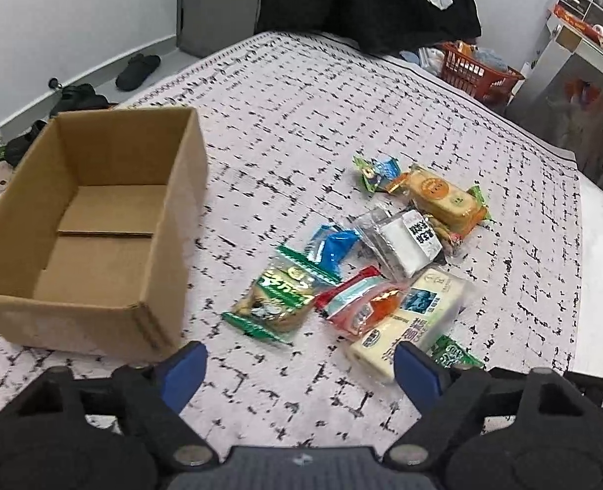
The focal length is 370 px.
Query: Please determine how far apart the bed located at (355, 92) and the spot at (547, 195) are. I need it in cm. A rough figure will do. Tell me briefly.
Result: roughly 33 cm
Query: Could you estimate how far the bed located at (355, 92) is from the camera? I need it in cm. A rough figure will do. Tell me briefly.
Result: It's 52 cm away.
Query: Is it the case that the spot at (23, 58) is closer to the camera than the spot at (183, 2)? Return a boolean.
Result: True
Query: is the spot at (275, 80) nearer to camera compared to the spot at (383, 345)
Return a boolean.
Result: False
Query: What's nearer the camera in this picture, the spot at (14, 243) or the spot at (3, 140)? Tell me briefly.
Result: The spot at (14, 243) is in front.
